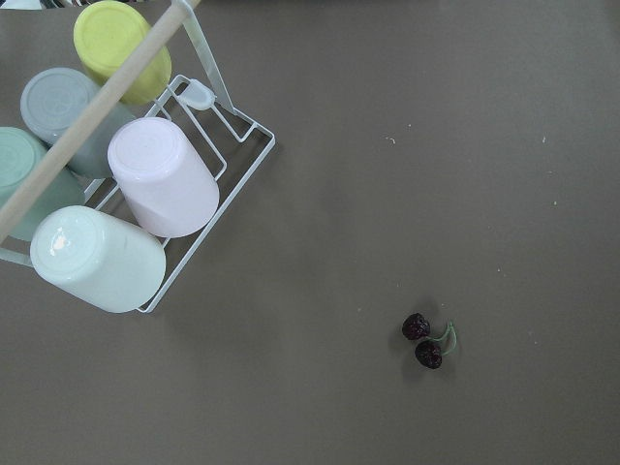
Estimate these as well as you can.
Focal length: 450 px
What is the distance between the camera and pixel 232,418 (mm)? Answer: 434 mm
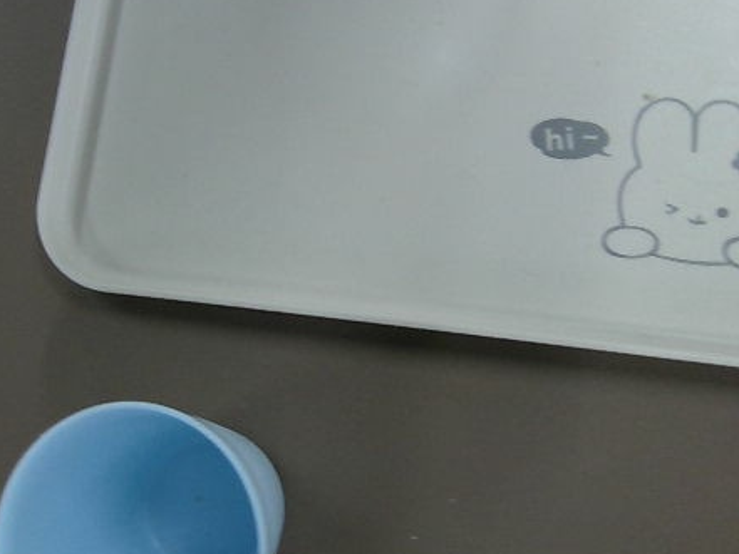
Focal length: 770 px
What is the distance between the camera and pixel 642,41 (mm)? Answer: 302 mm
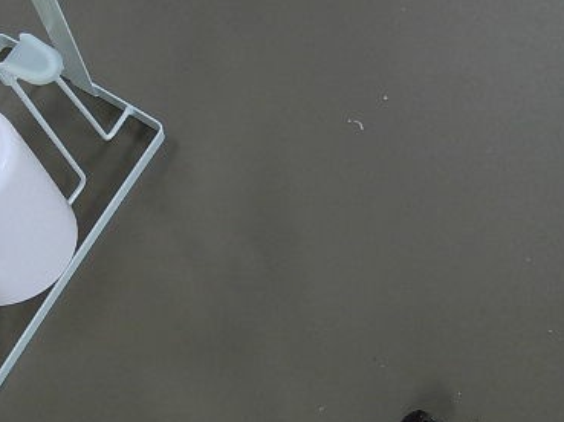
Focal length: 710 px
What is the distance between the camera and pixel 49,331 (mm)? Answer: 422 mm
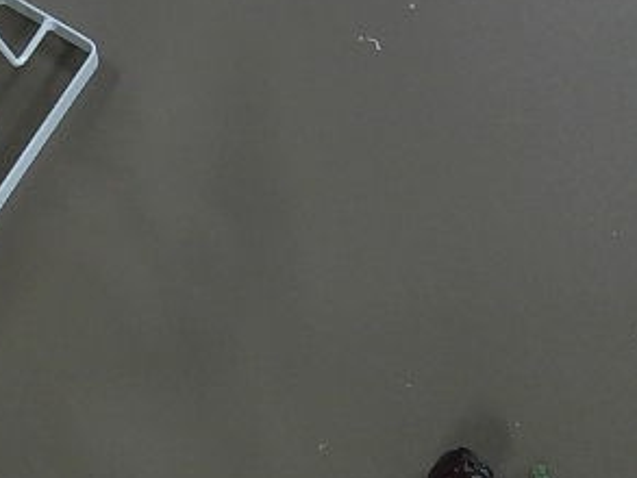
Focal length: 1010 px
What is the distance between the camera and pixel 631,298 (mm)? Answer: 461 mm
